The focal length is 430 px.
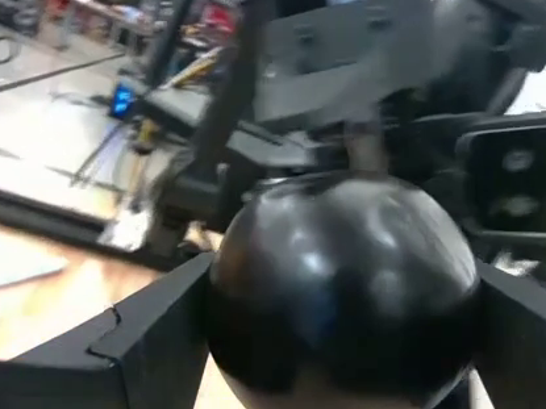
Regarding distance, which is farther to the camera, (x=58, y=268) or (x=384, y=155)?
(x=58, y=268)

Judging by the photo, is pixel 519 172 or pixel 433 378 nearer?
pixel 433 378

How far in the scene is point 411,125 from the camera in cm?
16.2

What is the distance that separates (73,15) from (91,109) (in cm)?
156.1

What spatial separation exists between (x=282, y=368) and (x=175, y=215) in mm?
545

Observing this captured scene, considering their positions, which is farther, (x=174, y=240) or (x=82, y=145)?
(x=82, y=145)

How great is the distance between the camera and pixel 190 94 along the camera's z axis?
104.6 centimetres

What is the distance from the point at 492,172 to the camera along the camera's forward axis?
16.2 centimetres

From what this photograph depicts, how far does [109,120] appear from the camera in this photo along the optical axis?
3834 millimetres

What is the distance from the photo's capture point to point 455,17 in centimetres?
20.7

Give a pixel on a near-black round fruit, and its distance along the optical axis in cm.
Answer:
[340, 288], 7.5 cm

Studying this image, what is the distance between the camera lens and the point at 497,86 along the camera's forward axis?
20.9 centimetres

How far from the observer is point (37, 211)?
1.994 ft

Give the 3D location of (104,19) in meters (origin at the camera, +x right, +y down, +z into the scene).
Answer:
(-1.851, -2.046, 4.748)

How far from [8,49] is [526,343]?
16.898 ft

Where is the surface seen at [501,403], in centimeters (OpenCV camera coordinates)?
(4.6, 4.0, 8.3)

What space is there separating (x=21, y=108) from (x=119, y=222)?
319.1 cm

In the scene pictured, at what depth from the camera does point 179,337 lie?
0.08 metres
